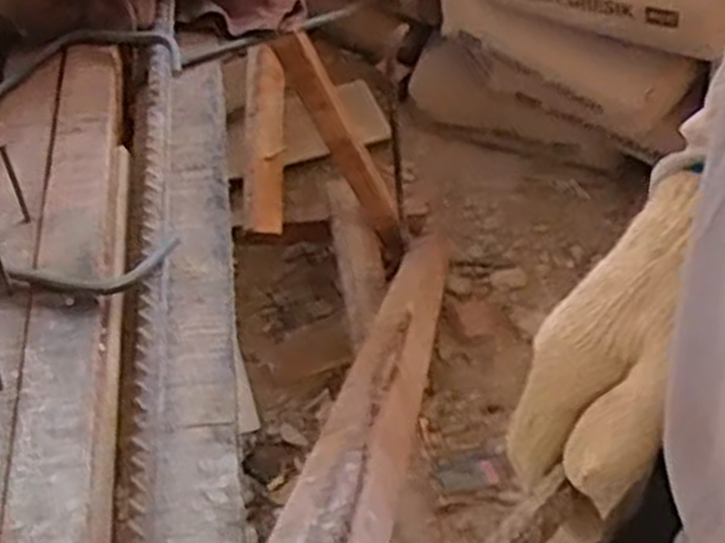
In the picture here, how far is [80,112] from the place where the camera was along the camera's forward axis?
539 millimetres

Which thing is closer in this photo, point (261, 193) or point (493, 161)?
point (261, 193)

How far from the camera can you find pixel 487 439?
1389mm

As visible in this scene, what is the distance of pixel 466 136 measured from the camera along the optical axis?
1680 millimetres

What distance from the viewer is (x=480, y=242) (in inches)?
62.38

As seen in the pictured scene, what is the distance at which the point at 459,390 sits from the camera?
1428mm

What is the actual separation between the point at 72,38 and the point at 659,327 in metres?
0.397

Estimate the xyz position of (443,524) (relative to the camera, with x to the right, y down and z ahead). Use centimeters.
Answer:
(10.5, 33.9, 131.5)

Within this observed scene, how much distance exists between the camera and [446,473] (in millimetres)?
1348

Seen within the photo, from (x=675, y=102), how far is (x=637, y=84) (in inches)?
2.84

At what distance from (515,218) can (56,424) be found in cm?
127.4

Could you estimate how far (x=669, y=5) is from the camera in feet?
3.963

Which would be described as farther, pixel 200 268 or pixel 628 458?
pixel 200 268

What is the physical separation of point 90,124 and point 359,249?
0.777 meters

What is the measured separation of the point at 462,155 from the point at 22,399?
1.313m

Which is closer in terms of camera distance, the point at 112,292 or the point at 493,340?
the point at 112,292

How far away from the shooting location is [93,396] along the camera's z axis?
427mm

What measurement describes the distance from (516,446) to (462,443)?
1002 mm

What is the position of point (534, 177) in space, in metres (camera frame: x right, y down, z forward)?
(0.300, -0.169, 1.676)

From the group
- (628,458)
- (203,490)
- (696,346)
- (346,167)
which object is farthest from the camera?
(346,167)

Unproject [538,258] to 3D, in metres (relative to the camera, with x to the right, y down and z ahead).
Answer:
(0.288, -0.025, 1.587)

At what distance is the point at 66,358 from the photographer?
43.9 centimetres

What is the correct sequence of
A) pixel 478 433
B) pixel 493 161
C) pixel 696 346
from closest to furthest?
pixel 696 346 < pixel 478 433 < pixel 493 161
